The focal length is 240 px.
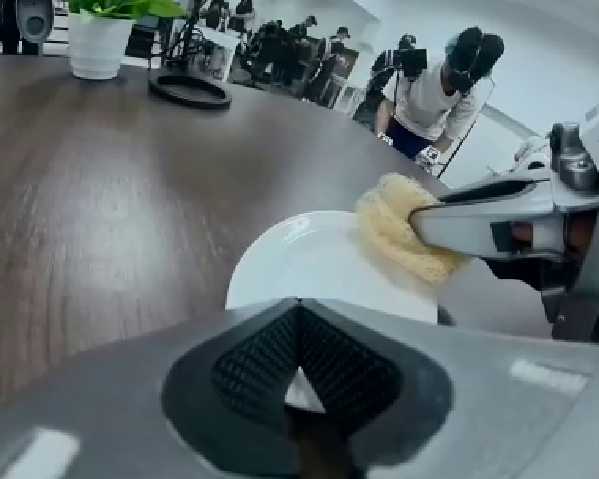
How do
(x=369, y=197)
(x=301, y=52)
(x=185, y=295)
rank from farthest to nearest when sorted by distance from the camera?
(x=301, y=52)
(x=369, y=197)
(x=185, y=295)

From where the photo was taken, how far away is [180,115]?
0.252 meters

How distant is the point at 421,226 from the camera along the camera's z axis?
0.165m

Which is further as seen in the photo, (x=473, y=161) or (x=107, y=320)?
(x=473, y=161)

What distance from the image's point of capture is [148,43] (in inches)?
85.87

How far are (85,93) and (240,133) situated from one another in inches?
8.38

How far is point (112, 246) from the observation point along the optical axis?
11.4 centimetres

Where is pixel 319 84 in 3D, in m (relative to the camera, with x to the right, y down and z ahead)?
(0.309, -2.268, 3.004)

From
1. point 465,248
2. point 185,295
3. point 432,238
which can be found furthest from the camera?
point 432,238

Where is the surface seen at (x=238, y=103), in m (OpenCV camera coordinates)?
(-0.110, -0.240, 0.369)

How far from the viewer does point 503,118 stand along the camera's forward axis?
7.529ft

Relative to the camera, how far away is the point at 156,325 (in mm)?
101

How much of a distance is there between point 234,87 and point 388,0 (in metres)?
4.663

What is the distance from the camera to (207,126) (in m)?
0.258

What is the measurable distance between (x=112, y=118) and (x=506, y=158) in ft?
12.360

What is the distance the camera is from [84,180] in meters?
0.129

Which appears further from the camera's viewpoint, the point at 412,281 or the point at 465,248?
the point at 412,281

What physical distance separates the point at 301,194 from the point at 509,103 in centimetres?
373.8

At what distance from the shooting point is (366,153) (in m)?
0.439

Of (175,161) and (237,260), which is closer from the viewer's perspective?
(237,260)

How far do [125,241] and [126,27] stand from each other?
0.337 m

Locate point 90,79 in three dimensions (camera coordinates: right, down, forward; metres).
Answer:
(-0.308, -0.213, 0.223)

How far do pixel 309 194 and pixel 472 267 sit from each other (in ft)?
0.748
